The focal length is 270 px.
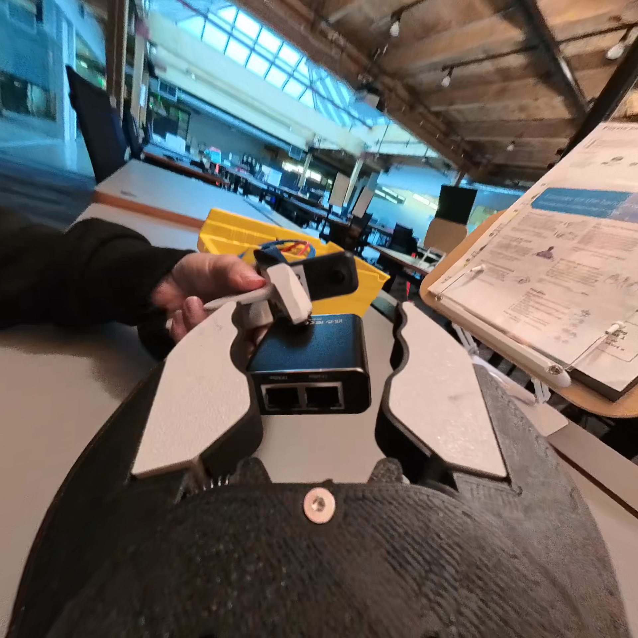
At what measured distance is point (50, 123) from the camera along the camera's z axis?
14.177 feet

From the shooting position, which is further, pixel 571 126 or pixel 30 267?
pixel 571 126

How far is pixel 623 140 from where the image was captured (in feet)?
1.470

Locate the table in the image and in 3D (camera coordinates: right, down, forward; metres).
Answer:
(52,397), at (-0.183, 0.054, 0.184)

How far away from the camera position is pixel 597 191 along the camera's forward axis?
417 mm

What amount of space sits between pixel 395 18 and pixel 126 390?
18.506ft

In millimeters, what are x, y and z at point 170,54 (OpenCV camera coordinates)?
(-2668, -4749, 4803)

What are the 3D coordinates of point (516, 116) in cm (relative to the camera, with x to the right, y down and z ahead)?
(348.7, -357.5, 471.8)

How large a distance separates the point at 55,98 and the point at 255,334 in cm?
686.4

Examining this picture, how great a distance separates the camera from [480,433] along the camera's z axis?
0.067 metres

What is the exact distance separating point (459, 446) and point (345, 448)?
7.58 inches

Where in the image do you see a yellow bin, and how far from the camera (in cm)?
[238,231], 51.5 cm

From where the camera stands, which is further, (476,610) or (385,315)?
(385,315)

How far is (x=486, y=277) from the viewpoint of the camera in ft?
1.478

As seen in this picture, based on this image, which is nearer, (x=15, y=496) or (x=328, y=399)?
(x=328, y=399)

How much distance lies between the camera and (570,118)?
422.8 cm

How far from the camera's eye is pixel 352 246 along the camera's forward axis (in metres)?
4.062

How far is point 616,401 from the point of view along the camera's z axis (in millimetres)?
289

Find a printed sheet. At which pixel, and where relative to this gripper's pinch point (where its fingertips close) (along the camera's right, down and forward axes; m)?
(552, 276), offset (0.341, -0.054, 0.247)

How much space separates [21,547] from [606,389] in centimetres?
48.3

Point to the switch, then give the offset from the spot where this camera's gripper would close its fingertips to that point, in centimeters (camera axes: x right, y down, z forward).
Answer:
(310, 359), offset (-0.4, 2.5, -3.2)
